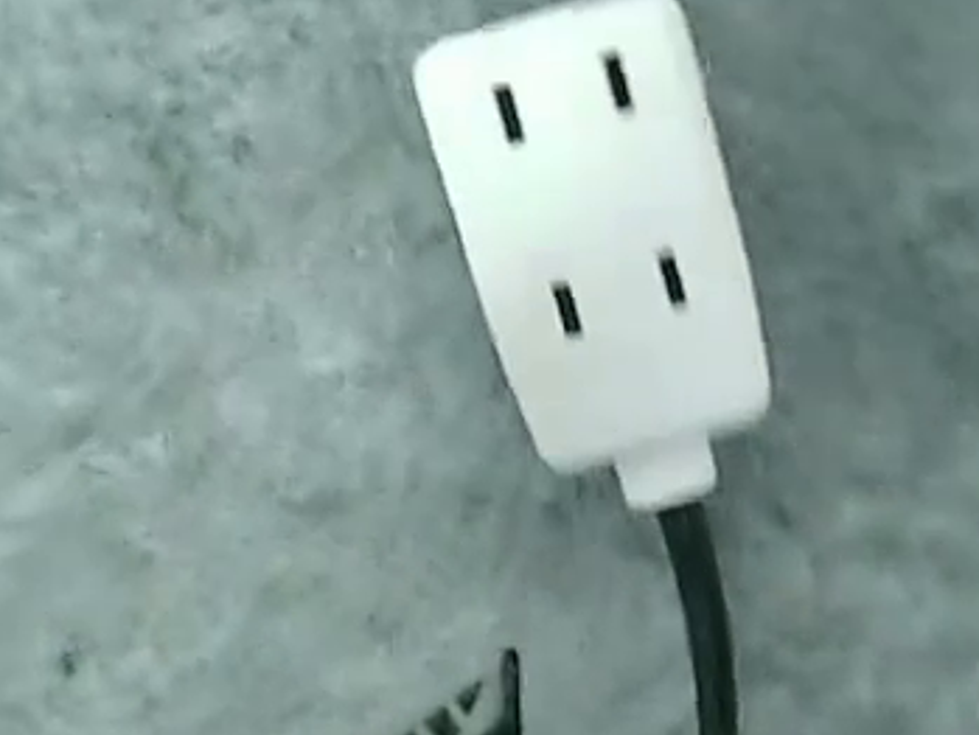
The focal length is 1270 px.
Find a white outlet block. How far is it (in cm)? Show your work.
Location: (596, 225)
Opposite edges: (539, 13), (680, 501)
Size in the image = √((680 - 539)² + (501 - 13)²) = 508 px
Actual size ≈ 5.1 cm
Depth = focal length · actual size / size in the image = 1270 · 5.1 / 508 = 12.8 cm
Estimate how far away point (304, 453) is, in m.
0.144
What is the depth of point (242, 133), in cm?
13.5
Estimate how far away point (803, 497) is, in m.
0.146
